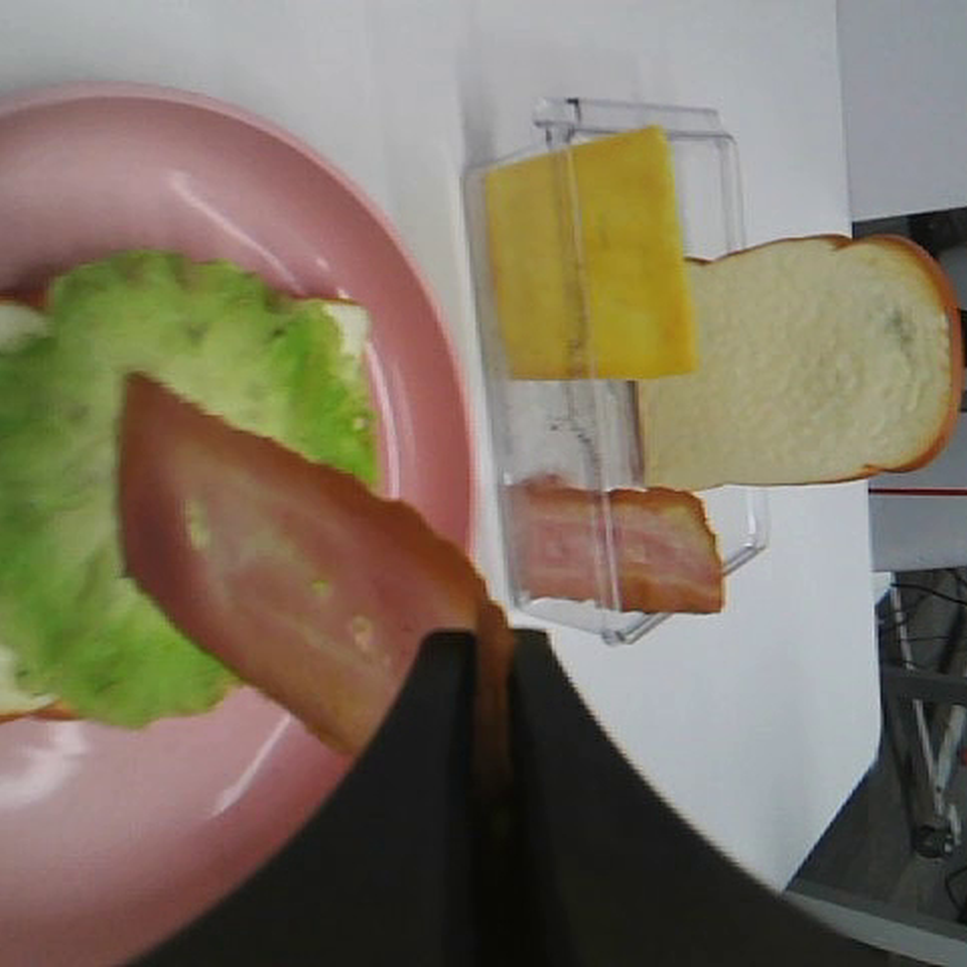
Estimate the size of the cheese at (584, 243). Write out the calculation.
Real span ~ 7.8 cm
Edge pixels: (570, 147), (605, 378)
Span in pixels = sqrt((605 - 570)**2 + (378 - 147)**2) = 234 px
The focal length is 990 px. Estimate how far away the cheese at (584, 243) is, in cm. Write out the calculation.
Depth = focal length * real span / span in pixels = 990 * 7.8 / 234 = 33.0 cm
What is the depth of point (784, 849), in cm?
60.1
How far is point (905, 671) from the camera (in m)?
2.923
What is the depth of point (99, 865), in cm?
24.8
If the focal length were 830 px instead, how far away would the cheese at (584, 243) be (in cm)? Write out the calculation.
Depth = focal length * real span / span in pixels = 830 * 7.8 / 234 = 27.7 cm
